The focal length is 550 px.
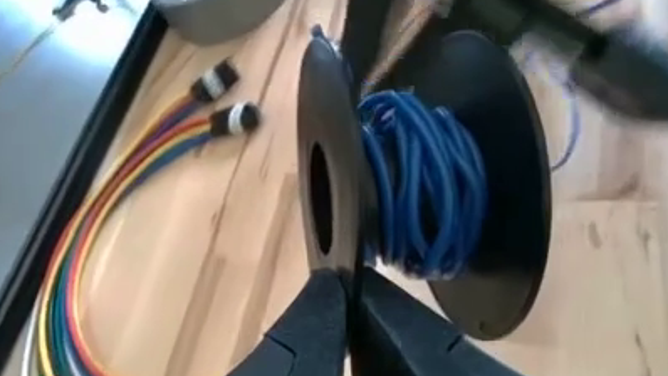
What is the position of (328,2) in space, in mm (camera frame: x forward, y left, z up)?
(482, 6, 162)

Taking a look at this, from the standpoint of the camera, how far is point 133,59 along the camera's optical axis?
0.52 meters

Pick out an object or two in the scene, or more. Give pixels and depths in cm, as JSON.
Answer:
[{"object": "black spool", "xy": [512, 187], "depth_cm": 12.1}]

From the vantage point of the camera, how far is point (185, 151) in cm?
43.5

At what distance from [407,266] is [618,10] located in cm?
32.8

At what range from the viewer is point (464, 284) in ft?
0.43

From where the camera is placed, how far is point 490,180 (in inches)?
5.00

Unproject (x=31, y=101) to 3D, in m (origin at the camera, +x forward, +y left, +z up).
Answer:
(2.189, 1.279, 0.366)

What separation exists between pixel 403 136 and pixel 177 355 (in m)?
0.26

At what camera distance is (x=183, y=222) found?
39.3cm

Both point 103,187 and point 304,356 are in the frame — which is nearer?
point 304,356

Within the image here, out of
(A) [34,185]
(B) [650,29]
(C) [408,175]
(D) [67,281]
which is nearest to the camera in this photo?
(C) [408,175]

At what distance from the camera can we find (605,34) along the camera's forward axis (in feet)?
0.62

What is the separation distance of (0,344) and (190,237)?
0.535 ft

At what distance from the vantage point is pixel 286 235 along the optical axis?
0.36 m

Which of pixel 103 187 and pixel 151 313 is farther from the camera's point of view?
pixel 103 187

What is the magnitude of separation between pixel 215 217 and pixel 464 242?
0.29 metres

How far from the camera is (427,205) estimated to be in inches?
4.84
